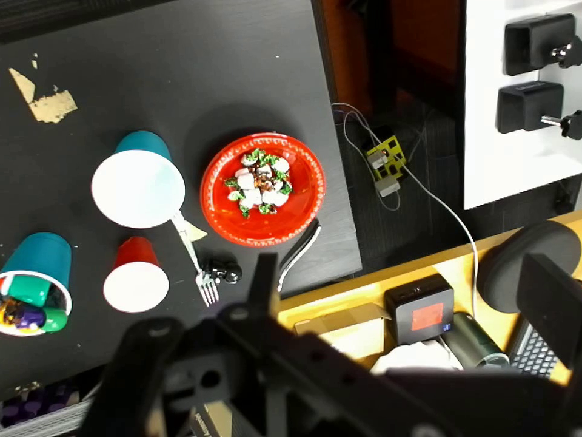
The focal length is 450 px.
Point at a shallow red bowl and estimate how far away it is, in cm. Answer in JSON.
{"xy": [262, 231], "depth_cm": 68.9}
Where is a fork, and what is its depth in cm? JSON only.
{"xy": [205, 283], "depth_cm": 75.1}
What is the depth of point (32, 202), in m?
0.599
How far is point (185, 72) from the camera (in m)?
0.569
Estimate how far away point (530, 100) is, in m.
0.791
